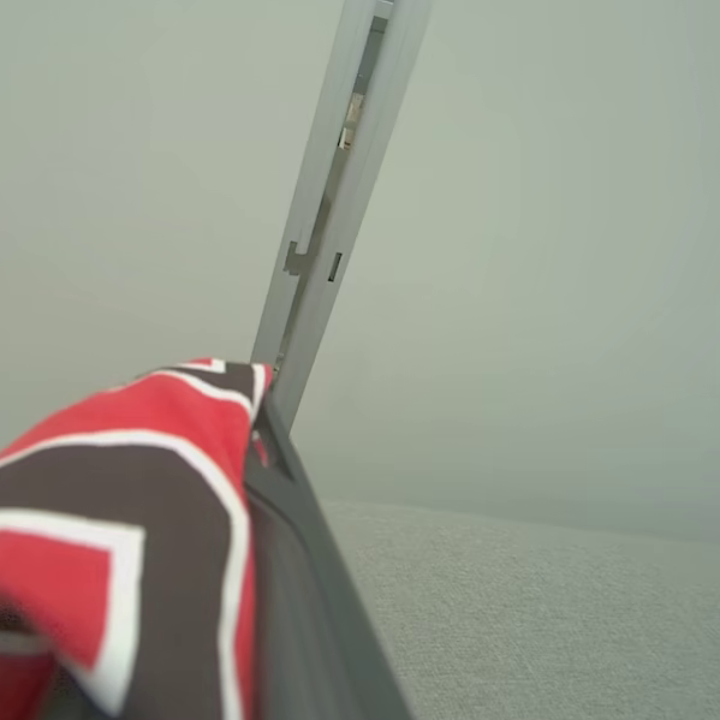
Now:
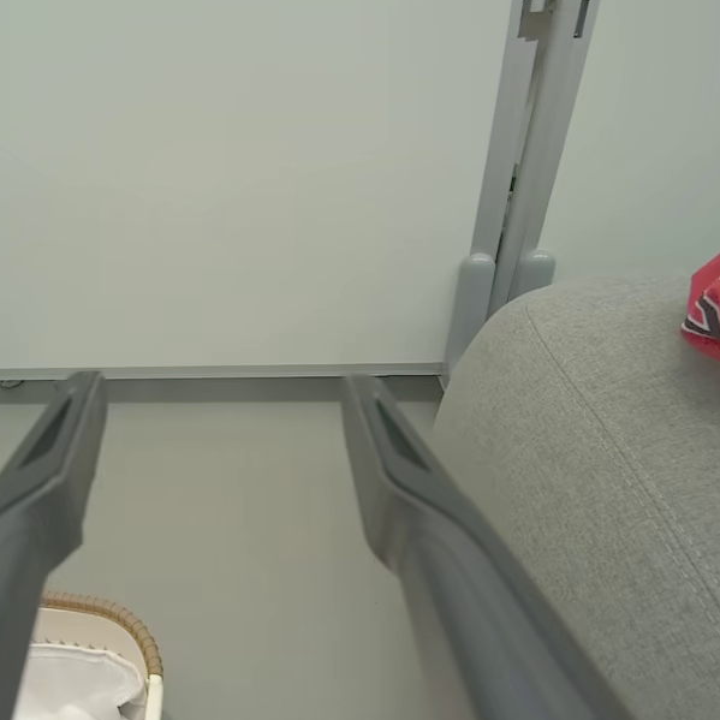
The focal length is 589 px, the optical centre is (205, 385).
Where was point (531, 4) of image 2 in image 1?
[296, 247]
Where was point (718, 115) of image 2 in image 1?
[433, 365]
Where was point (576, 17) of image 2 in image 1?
[331, 265]
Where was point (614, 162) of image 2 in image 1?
[353, 386]
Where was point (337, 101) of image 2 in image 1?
[124, 285]
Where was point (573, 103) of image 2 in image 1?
[323, 333]
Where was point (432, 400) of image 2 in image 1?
hidden
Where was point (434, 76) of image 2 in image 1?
[211, 285]
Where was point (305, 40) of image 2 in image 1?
[101, 227]
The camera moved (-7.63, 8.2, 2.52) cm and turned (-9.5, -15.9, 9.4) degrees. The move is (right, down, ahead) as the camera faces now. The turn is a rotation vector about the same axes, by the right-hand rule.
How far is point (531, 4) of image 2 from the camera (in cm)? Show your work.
Same point in image 1: (296, 247)
Lens distortion: too large to triangulate
Estimated depth ≈ 57.4 cm
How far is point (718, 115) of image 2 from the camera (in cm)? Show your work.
Same point in image 1: (433, 365)
Lens distortion: too large to triangulate
Estimated depth ≈ 60.2 cm
